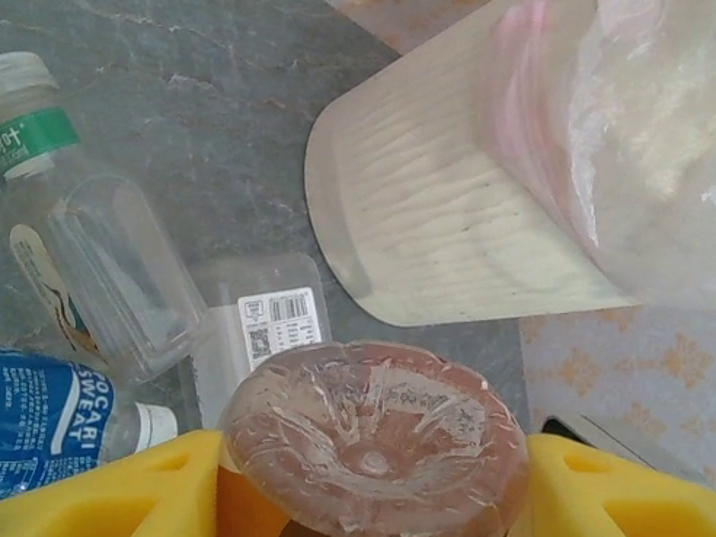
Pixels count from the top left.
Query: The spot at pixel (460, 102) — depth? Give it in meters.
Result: About 0.35 m.
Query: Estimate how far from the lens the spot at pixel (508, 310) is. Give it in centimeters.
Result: About 42 cm.
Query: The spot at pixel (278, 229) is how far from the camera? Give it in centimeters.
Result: About 42 cm.
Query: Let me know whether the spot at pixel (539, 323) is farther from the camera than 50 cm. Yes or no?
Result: Yes.
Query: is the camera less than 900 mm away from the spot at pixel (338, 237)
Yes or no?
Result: Yes.
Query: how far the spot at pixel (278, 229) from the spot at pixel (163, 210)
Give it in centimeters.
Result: About 9 cm.
